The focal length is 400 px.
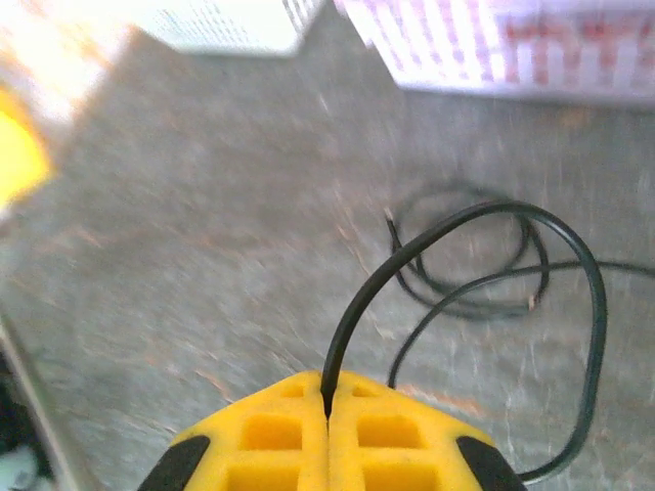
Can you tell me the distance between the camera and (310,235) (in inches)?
10.93

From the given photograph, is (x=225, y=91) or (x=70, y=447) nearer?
(x=70, y=447)

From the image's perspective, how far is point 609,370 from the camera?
0.17m

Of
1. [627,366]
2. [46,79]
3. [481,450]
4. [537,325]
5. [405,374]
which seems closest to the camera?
[481,450]

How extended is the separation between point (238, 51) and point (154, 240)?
7.95 inches

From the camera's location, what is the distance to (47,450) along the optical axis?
0.32 meters

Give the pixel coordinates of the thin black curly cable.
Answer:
(600,308)

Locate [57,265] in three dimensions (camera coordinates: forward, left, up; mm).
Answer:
(419, 290, -25)

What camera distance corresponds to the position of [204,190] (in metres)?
0.35

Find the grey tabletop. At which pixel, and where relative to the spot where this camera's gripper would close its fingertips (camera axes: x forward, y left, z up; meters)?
(205, 225), offset (0.239, 0.105, 0.049)

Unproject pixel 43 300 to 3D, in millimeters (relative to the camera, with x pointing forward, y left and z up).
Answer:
(407, 296, -60)

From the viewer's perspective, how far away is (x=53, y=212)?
467 mm

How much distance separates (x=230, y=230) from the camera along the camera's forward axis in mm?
316

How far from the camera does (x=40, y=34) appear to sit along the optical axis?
0.52 meters

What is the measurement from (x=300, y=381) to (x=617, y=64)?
0.21m

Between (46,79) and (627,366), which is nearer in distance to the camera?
(627,366)

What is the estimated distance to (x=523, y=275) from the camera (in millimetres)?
205

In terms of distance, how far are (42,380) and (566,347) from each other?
0.42 m

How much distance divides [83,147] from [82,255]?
167 millimetres
